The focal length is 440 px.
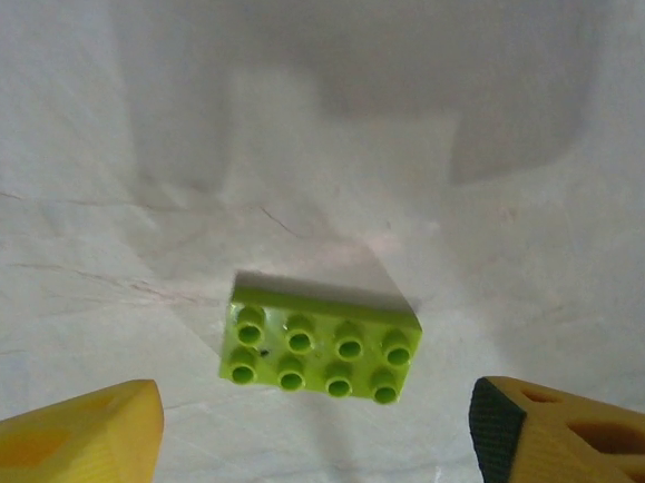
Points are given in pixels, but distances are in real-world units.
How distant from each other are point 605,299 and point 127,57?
0.170 metres

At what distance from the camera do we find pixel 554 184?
0.135m

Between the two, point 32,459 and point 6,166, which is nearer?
point 32,459

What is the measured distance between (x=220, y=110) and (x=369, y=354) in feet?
0.294

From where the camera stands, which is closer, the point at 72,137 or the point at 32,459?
the point at 32,459

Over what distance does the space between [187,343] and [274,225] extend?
5.4cm

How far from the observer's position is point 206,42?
0.375 feet

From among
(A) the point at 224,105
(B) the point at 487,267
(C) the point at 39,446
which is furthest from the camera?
(B) the point at 487,267

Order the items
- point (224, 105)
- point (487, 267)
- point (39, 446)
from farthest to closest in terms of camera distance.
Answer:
point (487, 267) > point (224, 105) > point (39, 446)

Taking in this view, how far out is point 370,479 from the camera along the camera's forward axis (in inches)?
7.23

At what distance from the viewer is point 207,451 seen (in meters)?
0.173

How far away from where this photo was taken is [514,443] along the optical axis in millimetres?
77

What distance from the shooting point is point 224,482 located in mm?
180

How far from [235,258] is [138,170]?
3.9cm

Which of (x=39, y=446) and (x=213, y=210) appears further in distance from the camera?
(x=213, y=210)

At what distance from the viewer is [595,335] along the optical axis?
15.9cm

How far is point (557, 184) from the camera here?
0.135 m

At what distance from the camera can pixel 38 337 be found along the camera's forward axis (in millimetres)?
148

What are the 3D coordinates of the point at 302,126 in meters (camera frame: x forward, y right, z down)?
(0.124, -0.006, -0.033)

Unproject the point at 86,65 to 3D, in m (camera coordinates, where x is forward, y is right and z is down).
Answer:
(0.115, -0.064, -0.048)

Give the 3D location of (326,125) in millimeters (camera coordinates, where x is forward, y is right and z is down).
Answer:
(125, 1, -33)

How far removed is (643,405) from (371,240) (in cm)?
13.2

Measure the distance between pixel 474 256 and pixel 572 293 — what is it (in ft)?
0.128
